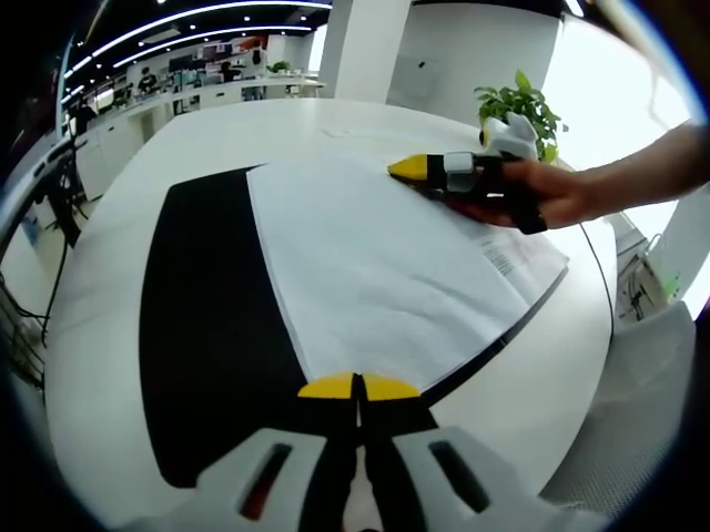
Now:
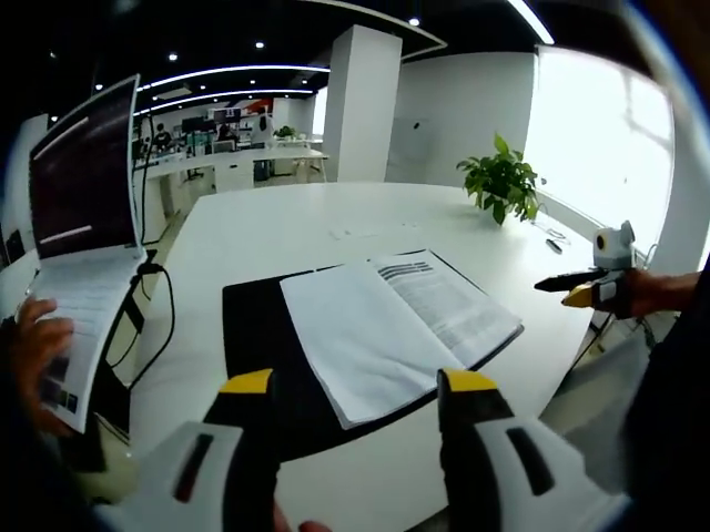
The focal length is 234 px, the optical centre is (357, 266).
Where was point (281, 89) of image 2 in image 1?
[277, 25]
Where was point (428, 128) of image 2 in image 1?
[435, 68]
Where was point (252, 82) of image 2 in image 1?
[246, 19]
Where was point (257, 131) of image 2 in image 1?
[250, 64]
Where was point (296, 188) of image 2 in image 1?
[287, 102]
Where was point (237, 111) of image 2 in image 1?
[229, 46]
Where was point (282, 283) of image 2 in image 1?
[249, 174]
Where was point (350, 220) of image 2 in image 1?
[348, 123]
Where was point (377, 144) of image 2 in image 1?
[378, 78]
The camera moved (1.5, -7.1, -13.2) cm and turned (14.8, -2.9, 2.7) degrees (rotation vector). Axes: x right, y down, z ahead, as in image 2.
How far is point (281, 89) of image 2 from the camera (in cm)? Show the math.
Match in image 1: (277, 25)
Lens distortion: too large to triangulate
Depth by eye ≈ 517.1 cm
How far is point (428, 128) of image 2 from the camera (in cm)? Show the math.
Match in image 1: (435, 68)
Lens distortion: too large to triangulate
Depth by eye ≈ 278.3 cm
